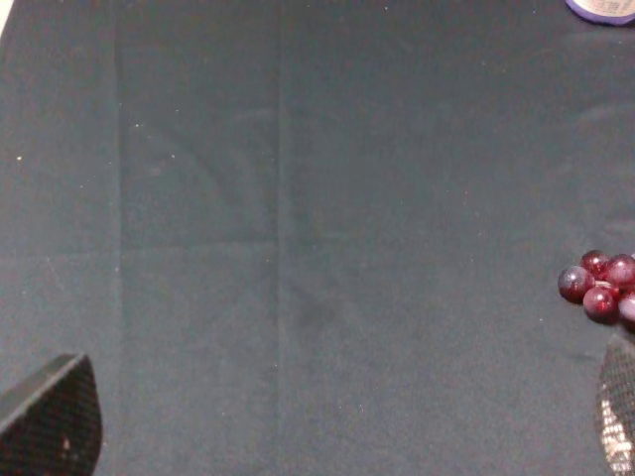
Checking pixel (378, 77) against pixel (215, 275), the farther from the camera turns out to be pixel (378, 77).
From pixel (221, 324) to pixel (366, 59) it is 25.2 cm.
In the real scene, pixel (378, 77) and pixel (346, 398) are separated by 26.0 cm, point to point.
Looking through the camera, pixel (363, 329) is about 37.4 cm away.
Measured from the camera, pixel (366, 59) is 49.6 cm away.
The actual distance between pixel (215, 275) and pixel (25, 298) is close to 12.1 cm.
